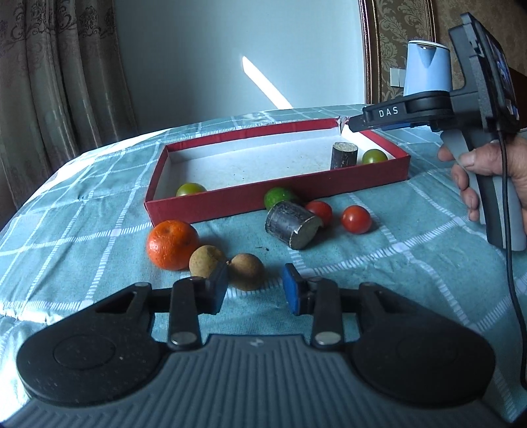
Which arrow key, left or right, moves a cursor on this image from the orange at pixel [171, 244] toward the toppled dark cylinder at pixel [291, 226]? Answer in JSON.
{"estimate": "right"}

Which side of the orange at pixel [171, 244] is the upright dark cylinder at pixel [344, 154] on, right or left? Answer in JSON.
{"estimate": "right"}

